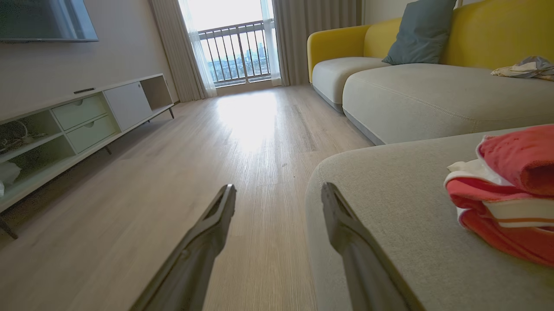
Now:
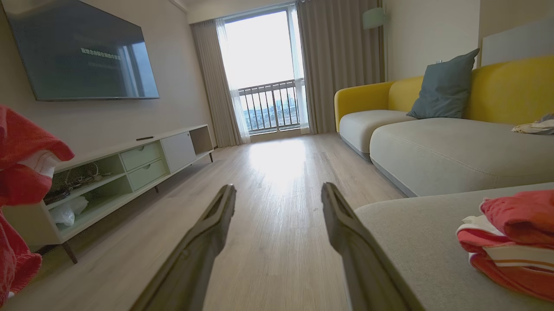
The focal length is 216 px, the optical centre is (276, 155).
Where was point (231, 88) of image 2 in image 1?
[189, 30]
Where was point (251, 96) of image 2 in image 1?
[214, 41]
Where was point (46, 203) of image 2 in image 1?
out of view
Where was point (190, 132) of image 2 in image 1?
[141, 82]
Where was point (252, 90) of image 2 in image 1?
[215, 33]
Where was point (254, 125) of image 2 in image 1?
[220, 75]
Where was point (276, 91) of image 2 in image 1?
[242, 35]
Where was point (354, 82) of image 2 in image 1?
[328, 25]
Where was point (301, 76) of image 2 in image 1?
[270, 16]
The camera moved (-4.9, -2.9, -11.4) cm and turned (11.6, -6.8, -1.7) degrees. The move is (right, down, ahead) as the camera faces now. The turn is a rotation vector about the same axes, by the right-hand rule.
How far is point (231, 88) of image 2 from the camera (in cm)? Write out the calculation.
Same point in image 1: (189, 30)
Lens distortion: small
Without the rotation = (189, 30) rotated by (-11.6, 6.8, 1.7) degrees = (226, 84)
Shift in x = 226 - 231 = -5 px, too small to triangulate
Estimated depth ~ 347.2 cm
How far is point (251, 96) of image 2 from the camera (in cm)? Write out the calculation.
Same point in image 1: (214, 41)
Lens distortion: small
Without the rotation = (214, 41) rotated by (-11.6, 6.8, 1.7) degrees = (247, 93)
Shift in x = 247 - 251 = -4 px, too small to triangulate
Estimated depth ~ 366.4 cm
